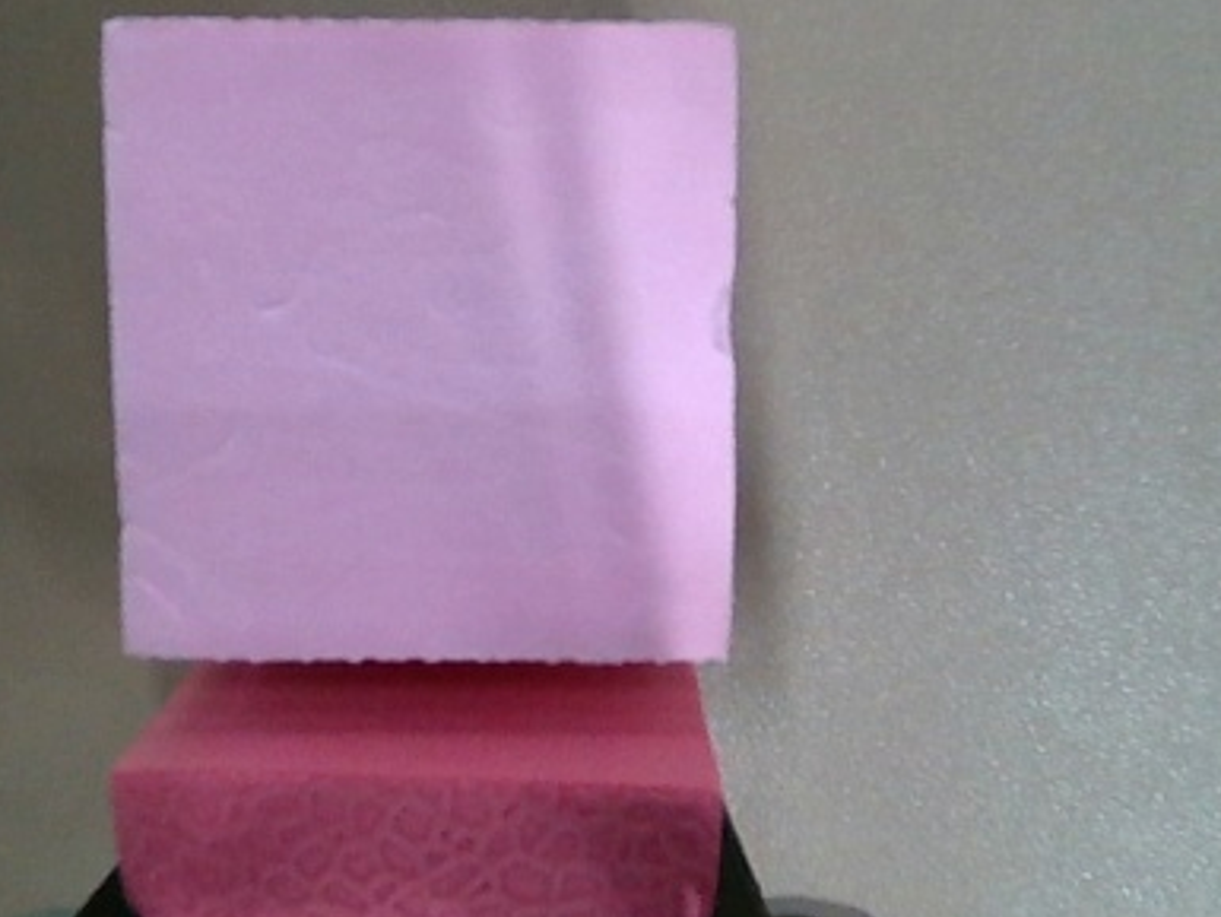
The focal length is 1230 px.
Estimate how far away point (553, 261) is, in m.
0.116
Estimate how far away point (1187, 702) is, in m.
0.167
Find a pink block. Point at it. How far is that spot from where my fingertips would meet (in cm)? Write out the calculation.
Where the fingertips would meet: pixel (447, 826), depth ≈ 16.4 cm
Pink block: pixel (426, 883), depth ≈ 11.9 cm
Forward = object depth − fingertip depth = 11.9 − 16.4 = -4.5 cm
Right of the fingertips ≈ 0.1 cm
Down from the fingertips ≈ -1.1 cm
Distance = √(forward² + right² + down²) = √((-4.5)² + 0.1² + (-1.1)²) = 4.6 cm
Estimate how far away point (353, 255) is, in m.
0.117
